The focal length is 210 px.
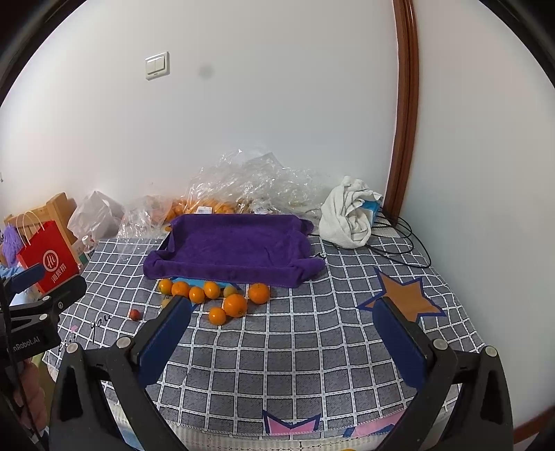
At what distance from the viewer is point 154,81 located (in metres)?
0.46

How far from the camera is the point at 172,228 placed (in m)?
0.50

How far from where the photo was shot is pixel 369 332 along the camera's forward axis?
0.32m

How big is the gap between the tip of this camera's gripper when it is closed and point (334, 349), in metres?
0.23

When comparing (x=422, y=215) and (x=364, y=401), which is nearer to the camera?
(x=364, y=401)

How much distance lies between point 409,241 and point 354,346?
0.40 meters

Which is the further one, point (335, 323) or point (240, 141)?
point (240, 141)

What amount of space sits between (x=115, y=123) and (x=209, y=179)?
0.45 meters

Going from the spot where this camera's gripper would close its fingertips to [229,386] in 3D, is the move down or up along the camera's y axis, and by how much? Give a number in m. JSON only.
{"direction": "down", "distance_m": 0.183}

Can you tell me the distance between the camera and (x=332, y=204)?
532 millimetres

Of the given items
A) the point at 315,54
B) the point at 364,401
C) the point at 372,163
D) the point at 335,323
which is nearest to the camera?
the point at 364,401

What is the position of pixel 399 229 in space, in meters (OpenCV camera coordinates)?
(0.368, -0.020, 0.602)

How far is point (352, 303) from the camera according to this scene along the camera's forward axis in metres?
0.37

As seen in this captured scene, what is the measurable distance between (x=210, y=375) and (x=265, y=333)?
11.8 centimetres

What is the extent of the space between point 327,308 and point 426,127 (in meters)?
0.59

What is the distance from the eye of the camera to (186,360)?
10.86 inches

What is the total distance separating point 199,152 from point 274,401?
68.3cm

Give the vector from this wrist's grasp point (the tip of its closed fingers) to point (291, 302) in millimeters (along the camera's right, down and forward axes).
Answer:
(15, 86, 255)

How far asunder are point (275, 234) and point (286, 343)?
29.9 cm

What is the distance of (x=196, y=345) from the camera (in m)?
0.30

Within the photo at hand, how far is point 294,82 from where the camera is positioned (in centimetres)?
51.3

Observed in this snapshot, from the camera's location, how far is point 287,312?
368 mm

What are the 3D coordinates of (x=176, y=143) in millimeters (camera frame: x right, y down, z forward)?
(-347, -304, 593)

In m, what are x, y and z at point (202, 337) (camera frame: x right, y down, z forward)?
(-0.135, 0.171, 0.314)

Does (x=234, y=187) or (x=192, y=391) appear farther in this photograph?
(x=234, y=187)

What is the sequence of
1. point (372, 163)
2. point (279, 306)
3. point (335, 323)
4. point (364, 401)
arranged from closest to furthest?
point (364, 401) < point (335, 323) < point (279, 306) < point (372, 163)

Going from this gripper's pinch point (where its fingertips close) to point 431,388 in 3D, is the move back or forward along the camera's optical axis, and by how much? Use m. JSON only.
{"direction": "back", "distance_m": 0.086}
